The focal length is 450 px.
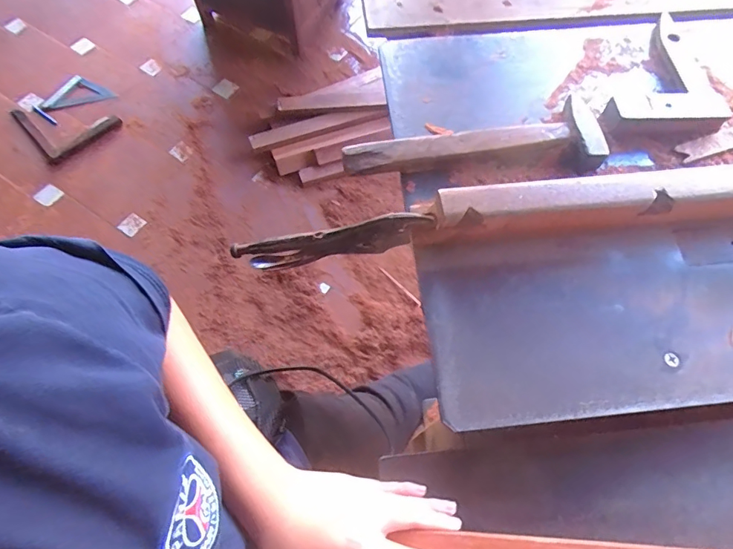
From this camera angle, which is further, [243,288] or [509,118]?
[243,288]

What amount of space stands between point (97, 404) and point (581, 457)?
1.336ft

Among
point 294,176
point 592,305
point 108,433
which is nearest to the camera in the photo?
point 108,433

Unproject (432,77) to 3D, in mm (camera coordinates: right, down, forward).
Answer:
(85, -254, 581)

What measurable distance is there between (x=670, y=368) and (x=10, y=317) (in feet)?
1.619

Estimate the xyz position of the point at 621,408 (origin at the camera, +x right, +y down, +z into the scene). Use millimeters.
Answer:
(226, 119, 401)

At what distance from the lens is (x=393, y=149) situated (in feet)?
1.642

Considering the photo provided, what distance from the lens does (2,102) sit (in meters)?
1.780

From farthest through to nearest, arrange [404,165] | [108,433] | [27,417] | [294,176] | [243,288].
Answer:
[294,176], [243,288], [404,165], [108,433], [27,417]

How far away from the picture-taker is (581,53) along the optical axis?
1.973 ft

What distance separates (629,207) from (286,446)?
1.405ft

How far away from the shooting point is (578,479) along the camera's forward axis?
417 mm

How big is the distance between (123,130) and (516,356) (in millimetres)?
1605

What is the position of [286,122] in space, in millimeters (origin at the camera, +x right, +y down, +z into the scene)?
(-265, -505, 1491)

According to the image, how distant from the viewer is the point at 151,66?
170.8 cm

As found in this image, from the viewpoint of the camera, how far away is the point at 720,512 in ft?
1.327

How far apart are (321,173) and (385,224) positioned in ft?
3.384

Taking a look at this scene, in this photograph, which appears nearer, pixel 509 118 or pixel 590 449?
pixel 590 449

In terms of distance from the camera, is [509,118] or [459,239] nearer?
[459,239]

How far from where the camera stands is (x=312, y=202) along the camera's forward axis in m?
1.473

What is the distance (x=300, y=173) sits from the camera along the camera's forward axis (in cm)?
146.8

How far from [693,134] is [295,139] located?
3.857ft

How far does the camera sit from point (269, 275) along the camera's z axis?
4.367 ft
